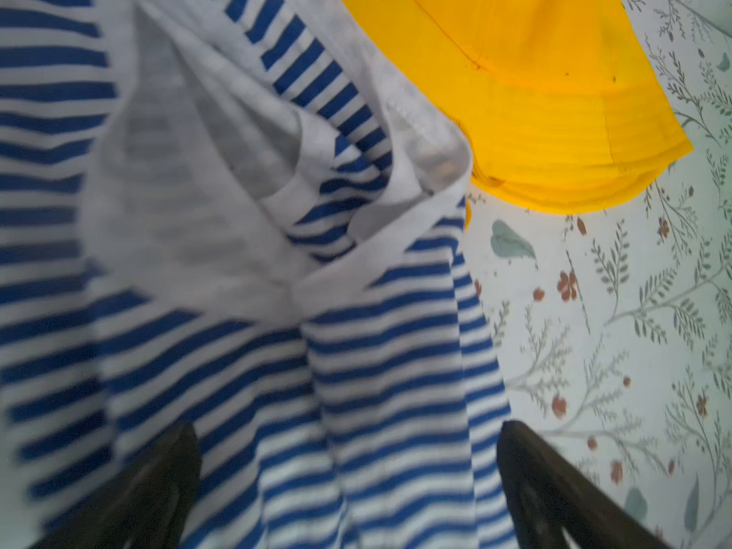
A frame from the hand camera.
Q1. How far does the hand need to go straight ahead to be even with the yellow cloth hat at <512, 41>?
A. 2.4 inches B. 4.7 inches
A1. B

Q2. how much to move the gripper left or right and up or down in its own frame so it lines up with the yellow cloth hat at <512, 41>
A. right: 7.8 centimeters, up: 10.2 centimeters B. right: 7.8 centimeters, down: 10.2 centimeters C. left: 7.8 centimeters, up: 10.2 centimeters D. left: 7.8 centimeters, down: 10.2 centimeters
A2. A

